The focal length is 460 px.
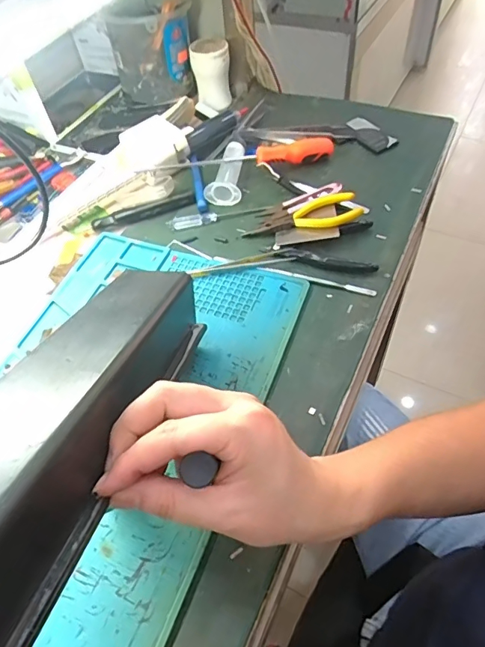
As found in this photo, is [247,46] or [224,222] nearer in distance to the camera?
[224,222]

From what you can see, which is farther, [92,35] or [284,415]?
[92,35]

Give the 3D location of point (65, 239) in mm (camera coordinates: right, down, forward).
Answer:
(-209, -99, 546)

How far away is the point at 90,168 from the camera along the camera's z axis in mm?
614

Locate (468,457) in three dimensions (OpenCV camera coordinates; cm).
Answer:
(16.4, 9.7, 33.6)

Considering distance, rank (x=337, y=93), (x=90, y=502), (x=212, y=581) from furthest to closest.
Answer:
1. (x=337, y=93)
2. (x=212, y=581)
3. (x=90, y=502)

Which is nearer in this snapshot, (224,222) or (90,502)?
(90,502)

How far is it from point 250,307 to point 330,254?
0.337 feet

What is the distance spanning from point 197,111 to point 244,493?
0.579m

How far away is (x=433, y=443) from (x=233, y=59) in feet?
1.957

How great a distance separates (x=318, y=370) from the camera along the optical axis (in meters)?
0.408

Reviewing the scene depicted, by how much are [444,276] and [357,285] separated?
1350mm

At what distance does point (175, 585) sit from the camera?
31.5 cm

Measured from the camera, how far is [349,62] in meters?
1.333

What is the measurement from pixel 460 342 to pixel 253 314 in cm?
110.2

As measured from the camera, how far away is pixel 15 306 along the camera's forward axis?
48.8 cm

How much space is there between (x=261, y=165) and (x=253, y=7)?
18.8 cm

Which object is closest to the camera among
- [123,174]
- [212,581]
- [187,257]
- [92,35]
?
[212,581]

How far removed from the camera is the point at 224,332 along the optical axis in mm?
440

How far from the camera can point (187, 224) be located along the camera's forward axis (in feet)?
1.745

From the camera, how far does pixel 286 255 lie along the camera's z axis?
485 millimetres

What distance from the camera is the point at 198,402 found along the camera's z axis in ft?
0.836

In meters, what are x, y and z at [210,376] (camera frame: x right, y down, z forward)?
(-0.028, 0.047, 0.411)
